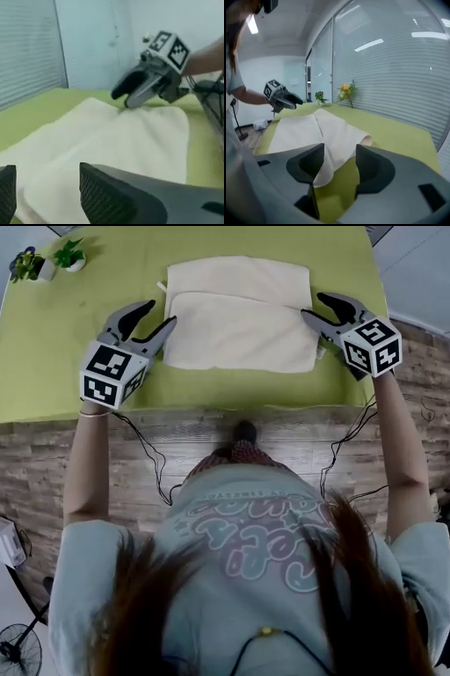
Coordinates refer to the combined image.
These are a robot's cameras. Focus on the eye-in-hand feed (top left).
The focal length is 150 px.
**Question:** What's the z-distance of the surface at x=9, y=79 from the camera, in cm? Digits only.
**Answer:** 46.3

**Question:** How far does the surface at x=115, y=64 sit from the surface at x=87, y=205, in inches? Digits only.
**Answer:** 62.7

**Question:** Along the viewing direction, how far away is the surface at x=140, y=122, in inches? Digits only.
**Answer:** 11.6

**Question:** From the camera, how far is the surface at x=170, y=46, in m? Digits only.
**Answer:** 0.312

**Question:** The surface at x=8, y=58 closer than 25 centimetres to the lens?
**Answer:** nope

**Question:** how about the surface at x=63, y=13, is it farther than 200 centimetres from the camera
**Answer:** nope

